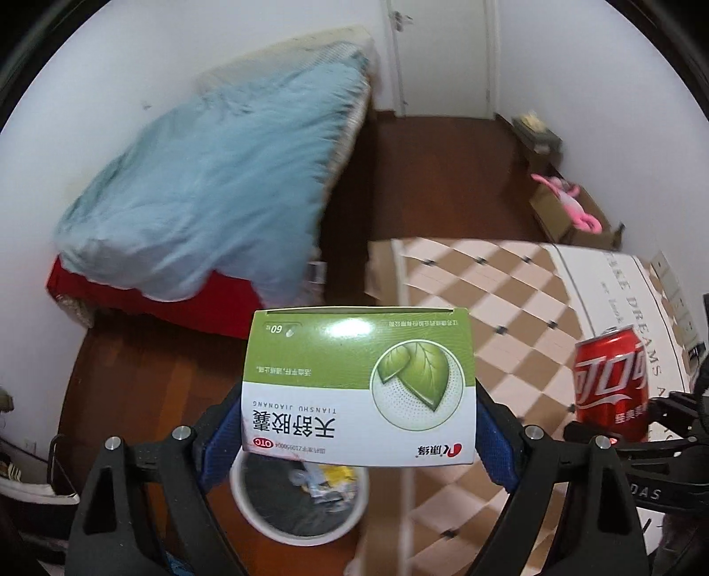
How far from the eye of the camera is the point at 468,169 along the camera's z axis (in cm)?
136.6

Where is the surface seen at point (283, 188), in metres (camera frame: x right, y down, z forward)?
(-0.131, -0.202, 0.446)

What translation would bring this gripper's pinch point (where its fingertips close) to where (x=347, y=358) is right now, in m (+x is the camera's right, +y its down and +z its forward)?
(-0.003, -0.014, -0.033)

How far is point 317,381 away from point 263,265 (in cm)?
39.2

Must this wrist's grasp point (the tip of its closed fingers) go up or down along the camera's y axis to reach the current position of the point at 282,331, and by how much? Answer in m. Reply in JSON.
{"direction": "up", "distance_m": 0.023}

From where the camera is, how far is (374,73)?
66.81 inches

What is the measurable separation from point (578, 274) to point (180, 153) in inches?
51.45

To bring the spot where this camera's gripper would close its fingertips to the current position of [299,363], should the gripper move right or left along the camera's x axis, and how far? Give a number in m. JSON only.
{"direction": "left", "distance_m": 0.021}

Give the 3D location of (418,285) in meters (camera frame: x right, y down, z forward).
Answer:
(0.089, -0.023, 0.384)

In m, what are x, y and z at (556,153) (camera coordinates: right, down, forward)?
(1.184, -0.872, 1.108)

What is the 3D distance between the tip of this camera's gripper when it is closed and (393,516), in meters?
0.216

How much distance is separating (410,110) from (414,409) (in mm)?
2633

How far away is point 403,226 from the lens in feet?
3.694

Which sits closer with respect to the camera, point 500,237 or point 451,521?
point 451,521

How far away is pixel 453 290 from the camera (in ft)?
1.216

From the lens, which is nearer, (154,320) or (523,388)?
(523,388)

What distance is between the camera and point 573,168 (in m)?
0.980

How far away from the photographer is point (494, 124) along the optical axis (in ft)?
6.059

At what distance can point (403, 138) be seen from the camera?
1.712 m

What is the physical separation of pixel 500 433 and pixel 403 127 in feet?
7.611

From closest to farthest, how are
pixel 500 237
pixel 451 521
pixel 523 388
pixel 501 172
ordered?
pixel 451 521 < pixel 523 388 < pixel 500 237 < pixel 501 172

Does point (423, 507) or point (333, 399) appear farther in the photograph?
point (423, 507)

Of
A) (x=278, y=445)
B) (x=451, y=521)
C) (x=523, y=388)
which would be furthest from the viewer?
(x=523, y=388)

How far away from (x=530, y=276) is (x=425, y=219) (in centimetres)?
84.0

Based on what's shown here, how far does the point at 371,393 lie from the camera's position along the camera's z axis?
0.092 m

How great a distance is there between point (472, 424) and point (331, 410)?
2.01 inches

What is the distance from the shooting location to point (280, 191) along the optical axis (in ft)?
1.453
